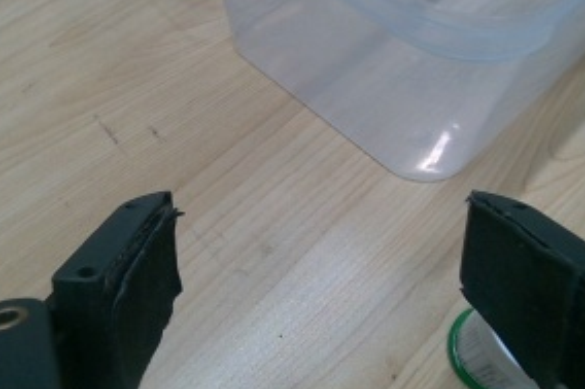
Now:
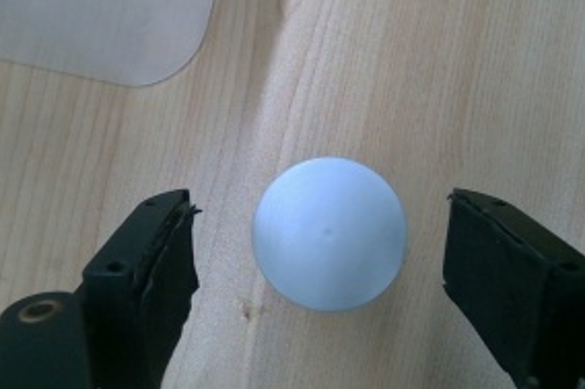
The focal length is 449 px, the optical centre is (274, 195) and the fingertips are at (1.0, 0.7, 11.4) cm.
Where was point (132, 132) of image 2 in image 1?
[376, 199]
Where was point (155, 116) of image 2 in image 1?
[398, 198]
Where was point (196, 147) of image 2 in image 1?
[417, 234]
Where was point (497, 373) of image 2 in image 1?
out of view
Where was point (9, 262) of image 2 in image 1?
[233, 228]
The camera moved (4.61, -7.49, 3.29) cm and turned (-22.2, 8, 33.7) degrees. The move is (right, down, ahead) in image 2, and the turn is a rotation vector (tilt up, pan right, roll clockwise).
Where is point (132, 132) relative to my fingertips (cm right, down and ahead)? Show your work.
In image 1: (376, 199)
Lens distortion: small
With the camera's turn undone = (376, 199) rotated by (22.2, -8, -33.7) degrees = (252, -17)
Disparity in y = -17 - 132 = -149 px
Pixels from centre = -17 - 195 = -212 px
Depth = (focal length * move down - pixels from centre * move ahead) / disparity = (449 * (-7.49) - (-212) * 3.29) / (-149) = (-3363.01 - (-697.48)) / (-149) = -2665.53 / (-149) = 17.9 cm
Right of the camera = (x - centre x) * depth / focal length = (132 - 274) * 17.9 / 449 = -5.7 cm
Down from the camera = (y - centre y) * depth / focal length = (132 - 195) * 17.9 / 449 = -2.5 cm
From the fingertips = (right, down, depth) - fingertips = (-5.7, -2.5, 17.9) - (1.0, 0.7, 11.4) = (-6.7, -3.2, 6.5) cm
Is that point where the fingertips would close? no
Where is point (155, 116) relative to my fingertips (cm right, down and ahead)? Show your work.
In image 1: (398, 198)
Lens distortion: small
With the camera's turn undone = (398, 198) rotated by (22.2, -8, -33.7) degrees = (271, -31)
Disparity in y = -31 - 116 = -147 px
Pixels from centre = -31 - 195 = -226 px
Depth = (focal length * move down - pixels from centre * move ahead) / disparity = (449 * (-7.49) - (-226) * 3.29) / (-147) = (-3363.01 - (-743.54)) / (-147) = -2619.47 / (-147) = 17.8 cm
Right of the camera = (x - centre x) * depth / focal length = (155 - 274) * 17.8 / 449 = -4.7 cm
Down from the camera = (y - centre y) * depth / focal length = (116 - 195) * 17.8 / 449 = -3.1 cm
From the fingertips = (right, down, depth) - fingertips = (-4.7, -3.1, 17.8) - (1.0, 0.7, 11.4) = (-5.7, -3.8, 6.4) cm
Is that point where the fingertips would close? no
